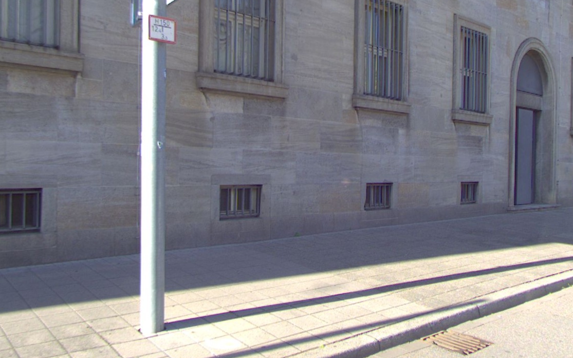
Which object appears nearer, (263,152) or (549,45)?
(263,152)

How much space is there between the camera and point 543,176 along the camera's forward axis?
15.4 meters

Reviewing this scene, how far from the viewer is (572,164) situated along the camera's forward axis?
1599 cm

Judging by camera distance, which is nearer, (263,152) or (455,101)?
(263,152)

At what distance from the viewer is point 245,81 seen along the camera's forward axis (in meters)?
8.04

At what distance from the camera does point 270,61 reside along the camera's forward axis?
861cm

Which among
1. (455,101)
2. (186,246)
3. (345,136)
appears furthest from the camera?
(455,101)

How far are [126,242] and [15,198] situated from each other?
1448 mm

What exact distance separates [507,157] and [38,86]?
11.5m

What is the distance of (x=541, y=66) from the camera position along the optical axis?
49.3 feet

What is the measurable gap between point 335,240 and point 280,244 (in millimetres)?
1010

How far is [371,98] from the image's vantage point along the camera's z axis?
9872mm

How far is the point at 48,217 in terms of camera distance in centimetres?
643

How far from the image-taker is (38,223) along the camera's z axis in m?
6.46

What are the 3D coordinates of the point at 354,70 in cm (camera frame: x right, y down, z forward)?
(132, -202, 975)

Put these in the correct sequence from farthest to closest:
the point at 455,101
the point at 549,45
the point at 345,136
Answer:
the point at 549,45 → the point at 455,101 → the point at 345,136

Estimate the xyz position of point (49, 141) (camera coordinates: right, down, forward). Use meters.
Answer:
(-2.93, -0.45, 6.39)

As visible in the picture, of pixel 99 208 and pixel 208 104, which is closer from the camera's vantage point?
pixel 99 208

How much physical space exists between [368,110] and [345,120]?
65cm

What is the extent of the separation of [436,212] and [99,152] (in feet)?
24.8

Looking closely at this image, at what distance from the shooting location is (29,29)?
20.9ft

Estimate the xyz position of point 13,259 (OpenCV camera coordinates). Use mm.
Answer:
(-3225, 914, 6153)

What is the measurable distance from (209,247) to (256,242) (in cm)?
81
